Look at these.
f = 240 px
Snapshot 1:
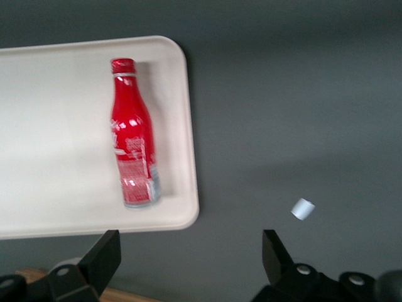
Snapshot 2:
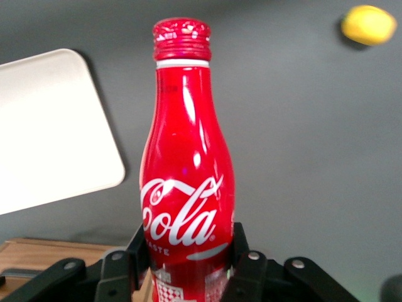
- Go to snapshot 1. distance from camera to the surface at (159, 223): 36.7 centimeters
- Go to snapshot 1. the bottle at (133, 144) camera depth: 29.4 centimeters
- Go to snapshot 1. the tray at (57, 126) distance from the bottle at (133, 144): 12.9 centimeters
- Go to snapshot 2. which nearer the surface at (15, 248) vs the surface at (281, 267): the surface at (281, 267)
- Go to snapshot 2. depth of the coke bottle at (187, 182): 10.5 centimeters
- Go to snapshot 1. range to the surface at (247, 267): 38.7 centimeters
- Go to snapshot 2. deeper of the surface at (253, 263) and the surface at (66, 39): the surface at (66, 39)
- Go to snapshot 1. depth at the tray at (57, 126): 33.7 centimeters
